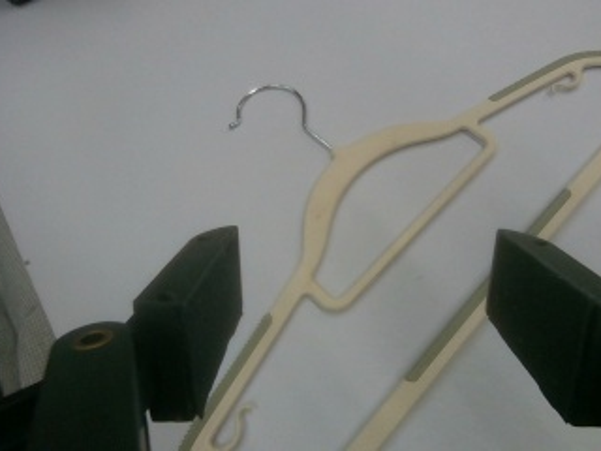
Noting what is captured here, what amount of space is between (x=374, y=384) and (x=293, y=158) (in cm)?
14.3

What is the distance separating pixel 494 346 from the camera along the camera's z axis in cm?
20.5

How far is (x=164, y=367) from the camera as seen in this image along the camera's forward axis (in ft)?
0.231

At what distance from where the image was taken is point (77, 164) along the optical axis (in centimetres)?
27.5

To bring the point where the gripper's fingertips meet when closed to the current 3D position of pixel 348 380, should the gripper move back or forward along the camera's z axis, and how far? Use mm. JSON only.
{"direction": "forward", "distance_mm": 94}

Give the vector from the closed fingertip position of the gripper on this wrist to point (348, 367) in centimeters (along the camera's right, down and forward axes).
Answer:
(0.8, 6.6, 9.6)

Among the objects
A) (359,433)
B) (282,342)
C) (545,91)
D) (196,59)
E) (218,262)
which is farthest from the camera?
(196,59)

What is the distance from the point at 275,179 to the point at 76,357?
0.201 metres

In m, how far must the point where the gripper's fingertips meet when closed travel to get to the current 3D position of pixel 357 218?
0.132

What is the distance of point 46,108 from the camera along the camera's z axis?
29.7cm

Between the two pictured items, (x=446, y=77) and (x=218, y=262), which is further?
(x=446, y=77)

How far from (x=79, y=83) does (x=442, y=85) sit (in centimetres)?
25.9

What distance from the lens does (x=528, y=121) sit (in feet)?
0.857

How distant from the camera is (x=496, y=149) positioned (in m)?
0.254

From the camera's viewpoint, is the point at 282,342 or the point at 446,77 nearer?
the point at 282,342

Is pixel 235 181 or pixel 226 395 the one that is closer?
pixel 226 395

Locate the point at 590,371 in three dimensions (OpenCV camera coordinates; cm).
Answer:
(4.9, 2.5, 6.5)

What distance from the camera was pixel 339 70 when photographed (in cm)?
29.1

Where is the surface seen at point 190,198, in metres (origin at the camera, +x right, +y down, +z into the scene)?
(-0.067, -0.017, 0.257)

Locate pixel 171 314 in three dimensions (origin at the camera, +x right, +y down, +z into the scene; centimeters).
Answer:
(-2.1, 1.5, 6.8)

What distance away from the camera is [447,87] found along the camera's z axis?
0.912ft

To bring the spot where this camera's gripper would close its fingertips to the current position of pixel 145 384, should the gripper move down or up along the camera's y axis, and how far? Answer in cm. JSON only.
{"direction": "down", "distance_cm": 2.0}

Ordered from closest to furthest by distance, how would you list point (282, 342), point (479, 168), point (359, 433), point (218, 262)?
point (218, 262) < point (359, 433) < point (282, 342) < point (479, 168)

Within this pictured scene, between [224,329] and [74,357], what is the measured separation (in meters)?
0.029

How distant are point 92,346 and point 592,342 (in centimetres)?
8.1

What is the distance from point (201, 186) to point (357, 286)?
11.6 cm

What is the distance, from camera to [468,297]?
0.217 meters
